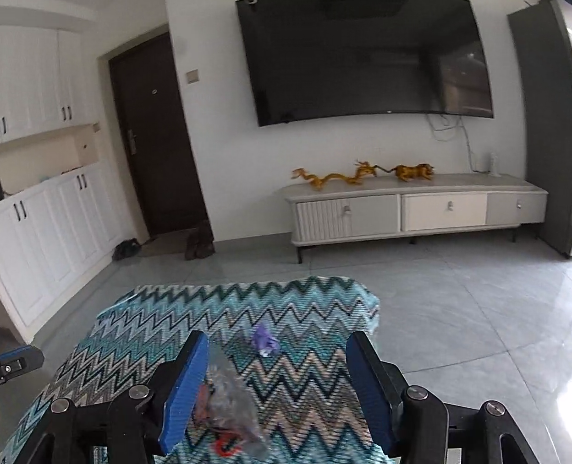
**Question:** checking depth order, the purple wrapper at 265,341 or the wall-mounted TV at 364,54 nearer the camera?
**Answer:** The purple wrapper, I think.

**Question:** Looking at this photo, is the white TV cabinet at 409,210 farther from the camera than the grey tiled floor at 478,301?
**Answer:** yes

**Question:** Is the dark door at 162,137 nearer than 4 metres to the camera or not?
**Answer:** yes

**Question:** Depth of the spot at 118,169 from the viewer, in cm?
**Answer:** Maybe 236.9 centimetres.

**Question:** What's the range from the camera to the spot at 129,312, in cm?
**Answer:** The camera is 57.7 centimetres from the spot at 129,312.

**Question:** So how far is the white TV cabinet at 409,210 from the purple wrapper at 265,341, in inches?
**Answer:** About 53.4 inches, straight-line.

